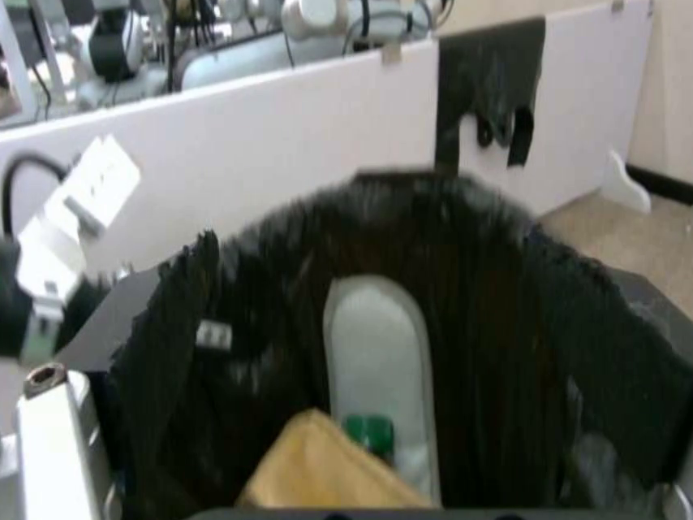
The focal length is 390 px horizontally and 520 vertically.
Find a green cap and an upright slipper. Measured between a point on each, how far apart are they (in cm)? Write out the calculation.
Green cap: pixel (369, 432), depth ≈ 27.0 cm
Upright slipper: pixel (374, 348), depth ≈ 28.0 cm
Gap across the image ≈ 4.2 cm
Depth gap = 28.0 - 27.0 = 1.0 cm
Distance = √(gap across the image² + depth gap²) = √(4.2² + 1.0²) = 4.3 cm
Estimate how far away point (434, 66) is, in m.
0.780
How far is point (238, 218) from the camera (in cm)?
69.5
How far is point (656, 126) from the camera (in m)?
1.091
